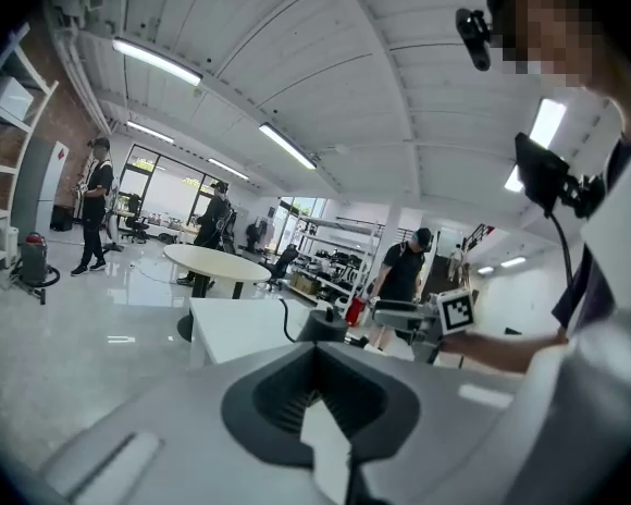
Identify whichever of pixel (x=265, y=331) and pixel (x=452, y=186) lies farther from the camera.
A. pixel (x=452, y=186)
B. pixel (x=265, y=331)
A
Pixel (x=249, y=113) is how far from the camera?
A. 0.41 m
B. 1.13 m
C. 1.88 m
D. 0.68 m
C
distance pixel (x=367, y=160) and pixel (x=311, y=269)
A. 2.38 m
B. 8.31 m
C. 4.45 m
A
